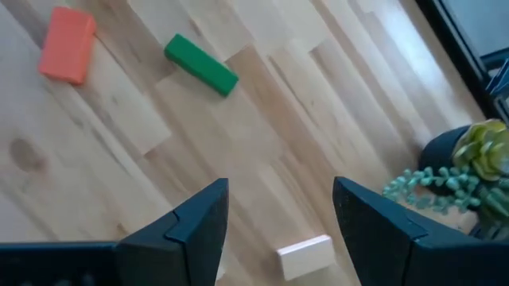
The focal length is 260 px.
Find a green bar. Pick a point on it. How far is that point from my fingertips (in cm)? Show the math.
Where the fingertips would meet: at (285, 187), depth ≈ 10.9 cm
Green bar: at (183, 52), depth ≈ 25.5 cm
Forward = object depth − fingertip depth = 25.5 − 10.9 = 14.6 cm
Right of the fingertips ≈ -8.6 cm
Down from the fingertips ≈ -10.9 cm
Distance = √(forward² + right² + down²) = √(14.6² + (-8.6)² + (-10.9)²) = 20.1 cm
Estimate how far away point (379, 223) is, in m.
0.072
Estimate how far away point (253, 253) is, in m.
0.278
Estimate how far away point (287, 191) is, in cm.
29.3
